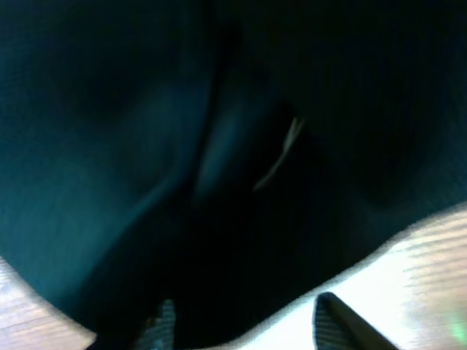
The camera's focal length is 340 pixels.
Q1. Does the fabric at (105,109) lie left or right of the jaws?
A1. left

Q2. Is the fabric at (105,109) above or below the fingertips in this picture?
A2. above

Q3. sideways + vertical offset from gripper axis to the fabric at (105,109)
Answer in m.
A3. left 0.066, up 0.038

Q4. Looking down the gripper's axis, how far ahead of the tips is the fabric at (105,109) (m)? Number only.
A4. 0.088

